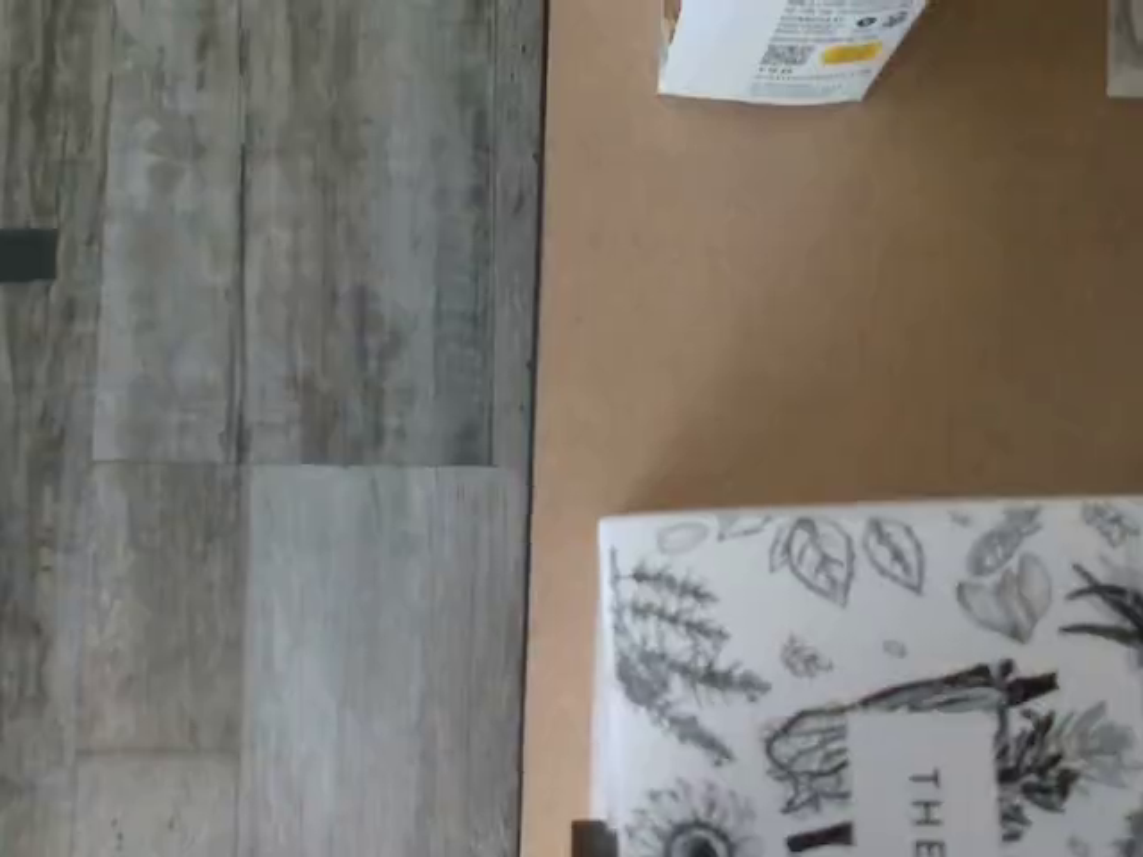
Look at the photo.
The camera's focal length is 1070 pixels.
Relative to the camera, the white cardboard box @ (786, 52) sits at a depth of 27.0 cm.
